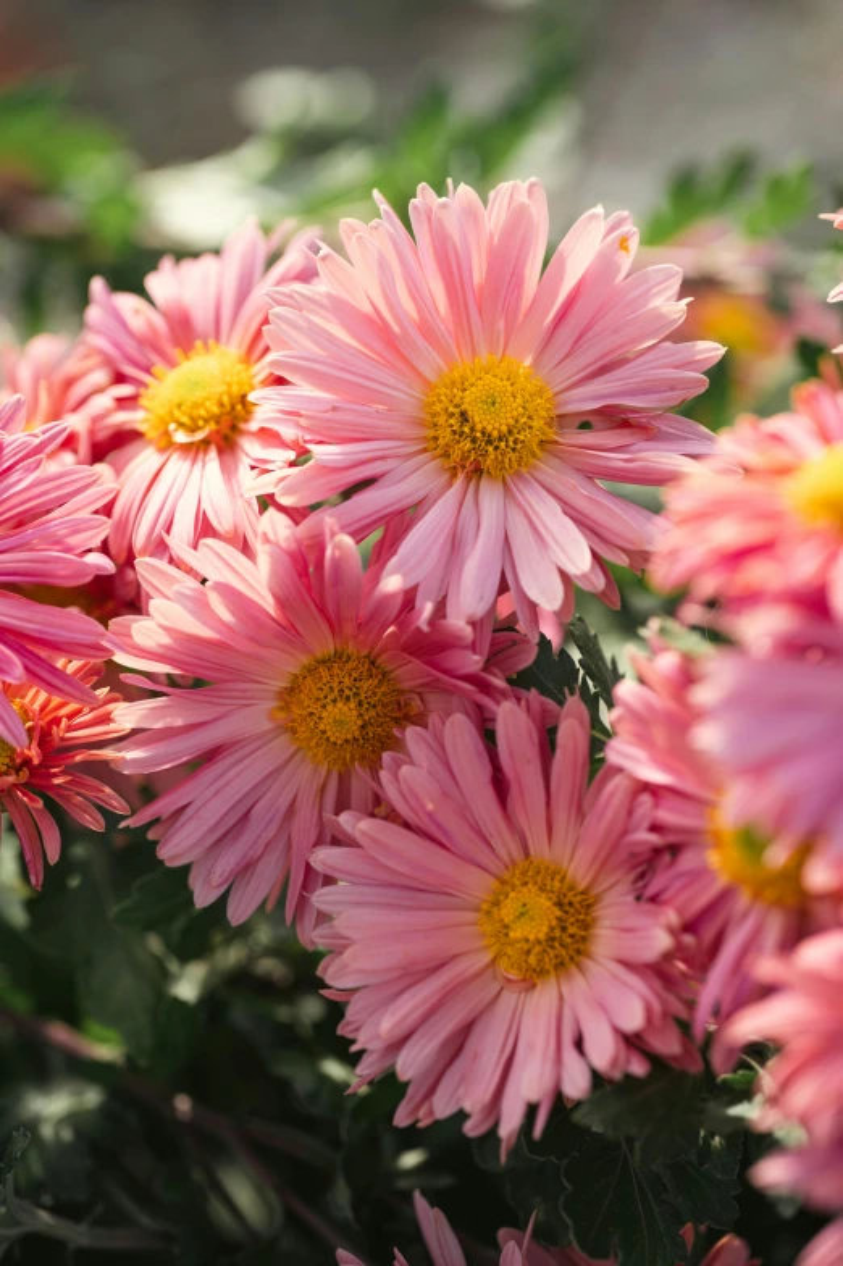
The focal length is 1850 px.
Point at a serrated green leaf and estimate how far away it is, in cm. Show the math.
Location: (620, 1207)
Endpoints: (577, 1153), (671, 1265)
Apparent span = √((671 − 577)² + (1265 − 1153)²) = 146 px
Actual span ≈ 2.0 cm
Depth = focal length × actual span ÷ apparent span = 1850 × 2.0 ÷ 146 = 25.3 cm
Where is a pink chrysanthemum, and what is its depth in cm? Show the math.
Location: (486, 394)
Endpoints: (318, 265), (651, 517)
Apparent span = √((651 − 318)² + (517 − 265)²) = 418 px
Actual span ≈ 5.7 cm
Depth = focal length × actual span ÷ apparent span = 1850 × 5.7 ÷ 418 = 25.2 cm
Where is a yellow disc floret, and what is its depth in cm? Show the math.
Location: (343, 709)
Endpoints: (278, 701), (409, 717)
Apparent span = √((409 − 278)² + (717 − 701)²) = 132 px
Actual span ≈ 1.9 cm
Depth = focal length × actual span ÷ apparent span = 1850 × 1.9 ÷ 132 = 26.6 cm
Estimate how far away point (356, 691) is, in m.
0.260
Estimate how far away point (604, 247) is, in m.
0.250
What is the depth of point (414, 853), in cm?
24.1
